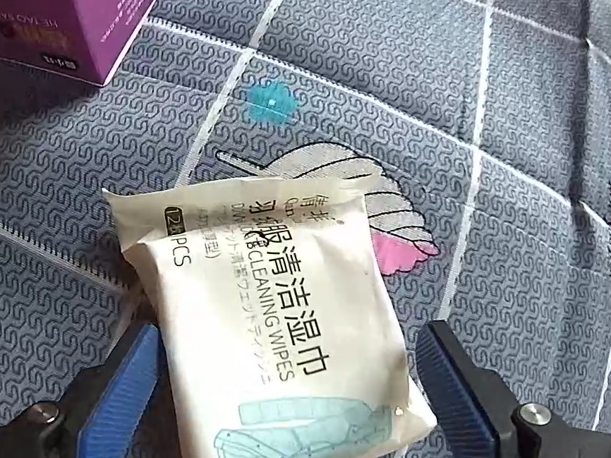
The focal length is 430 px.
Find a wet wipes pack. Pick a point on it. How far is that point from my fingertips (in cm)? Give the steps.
Where the fingertips would meet: pixel (291, 326), depth ≈ 12.9 cm
Wet wipes pack: pixel (276, 335), depth ≈ 11.6 cm
Ahead = object depth - fingertip depth = 11.6 - 12.9 = -1.3 cm
Right of the fingertips ≈ -0.4 cm
Down from the fingertips ≈ -0.1 cm
Total distance = √(ahead² + right² + down²) = √((-1.3)² + (-0.4)² + (-0.1)²) = 1.4 cm
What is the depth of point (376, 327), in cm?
12.0
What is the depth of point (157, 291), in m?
0.12
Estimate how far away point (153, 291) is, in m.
0.12
